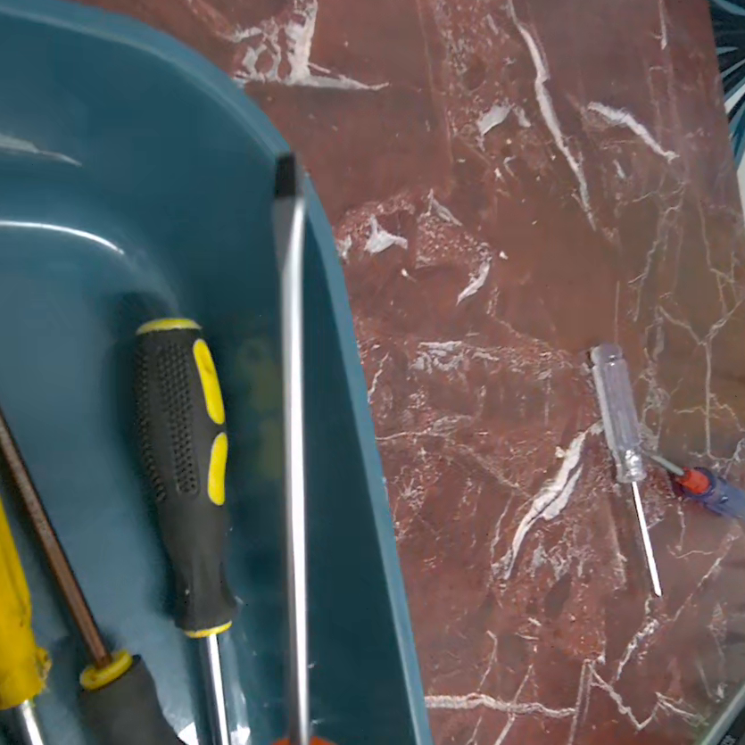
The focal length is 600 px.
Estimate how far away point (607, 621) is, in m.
0.33
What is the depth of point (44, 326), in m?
0.16
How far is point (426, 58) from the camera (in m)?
0.28
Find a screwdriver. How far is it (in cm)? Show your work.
Pixel: (621, 426)
Edges: (605, 344), (655, 594)
Size in pixels = √((655 − 605)² + (594 − 344)²) = 255 px
True size ≈ 14.7 cm
Depth = focal length × true size / size in pixels = 600 × 14.7 / 255 = 34.6 cm
